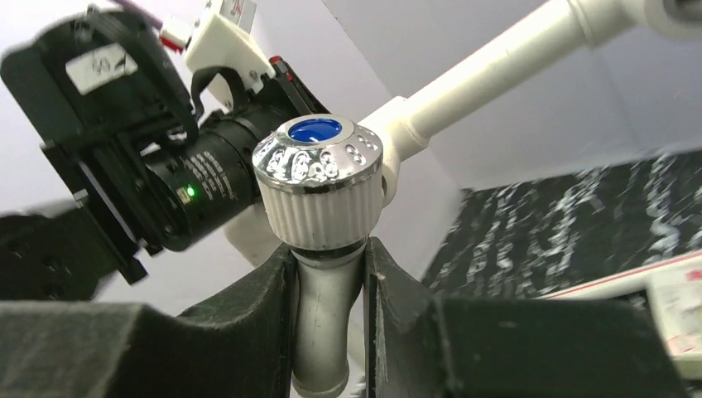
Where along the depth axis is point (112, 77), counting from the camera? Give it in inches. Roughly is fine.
7 inches
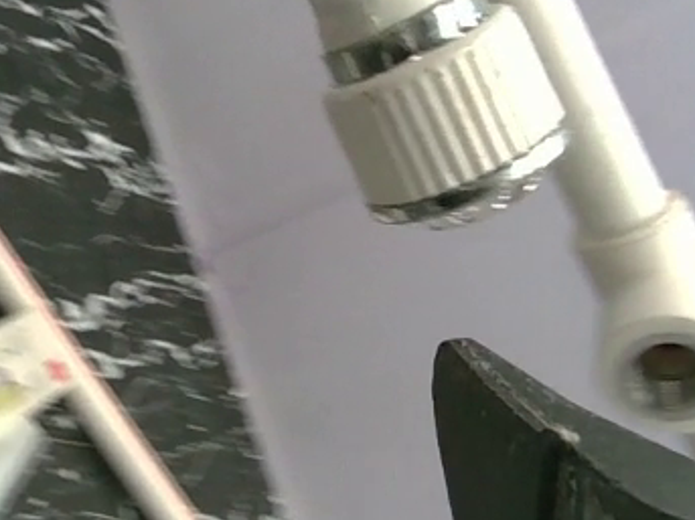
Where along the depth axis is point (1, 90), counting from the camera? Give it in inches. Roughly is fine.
25 inches
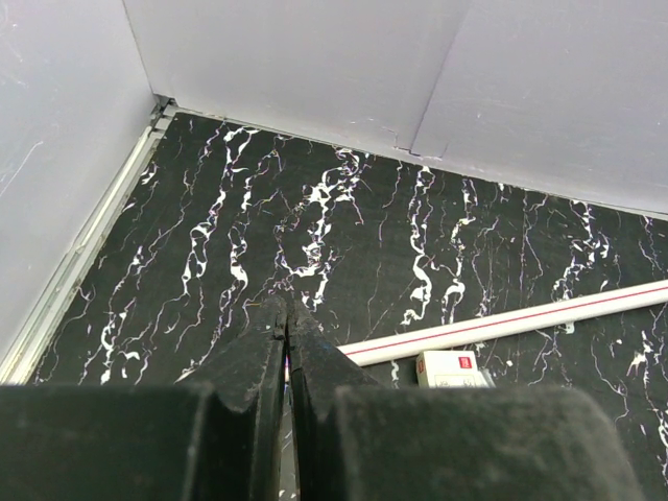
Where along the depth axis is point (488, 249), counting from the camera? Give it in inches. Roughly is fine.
23 inches
